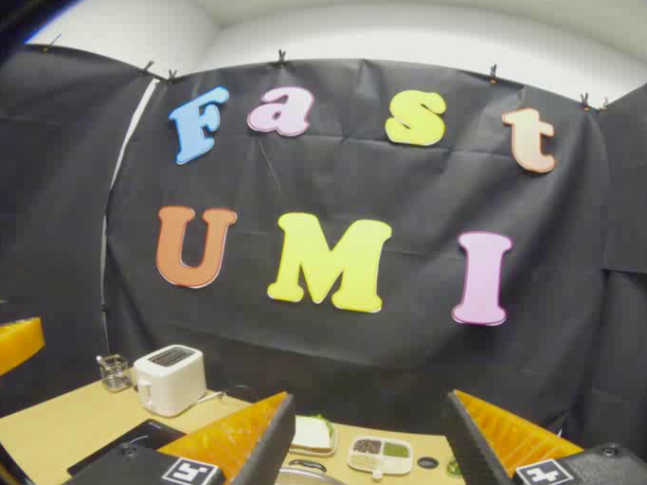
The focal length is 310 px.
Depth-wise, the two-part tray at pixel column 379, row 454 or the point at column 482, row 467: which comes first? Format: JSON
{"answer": "point at column 482, row 467"}
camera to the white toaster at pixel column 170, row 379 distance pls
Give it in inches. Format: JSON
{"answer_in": 25.0}
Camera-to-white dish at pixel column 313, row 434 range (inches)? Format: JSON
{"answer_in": 24.1}
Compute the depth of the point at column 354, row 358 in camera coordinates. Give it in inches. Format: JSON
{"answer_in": 34.1}
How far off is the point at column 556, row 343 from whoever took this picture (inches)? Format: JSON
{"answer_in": 28.3}
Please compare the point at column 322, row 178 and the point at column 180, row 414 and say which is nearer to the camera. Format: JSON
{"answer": "point at column 180, row 414"}
